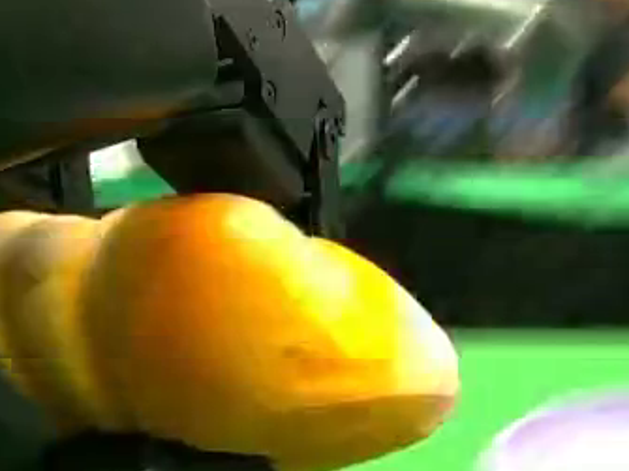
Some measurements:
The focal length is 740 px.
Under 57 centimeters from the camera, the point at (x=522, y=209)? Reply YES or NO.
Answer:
NO.
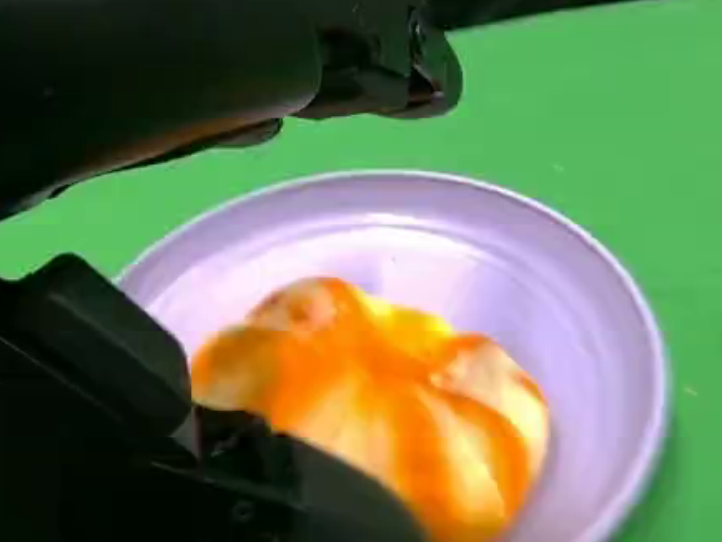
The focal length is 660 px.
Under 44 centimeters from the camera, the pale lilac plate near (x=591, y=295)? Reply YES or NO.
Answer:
YES.
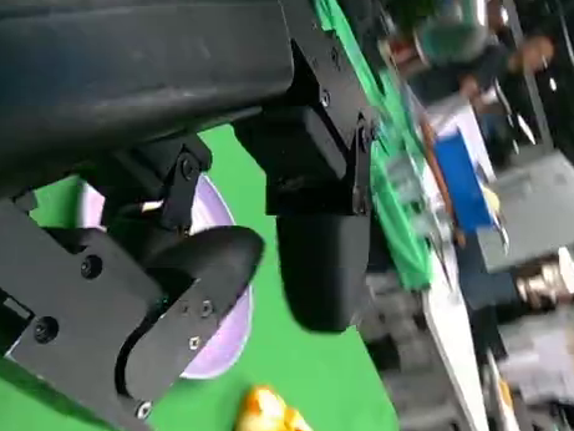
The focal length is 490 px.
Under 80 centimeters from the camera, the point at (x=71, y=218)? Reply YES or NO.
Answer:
YES.
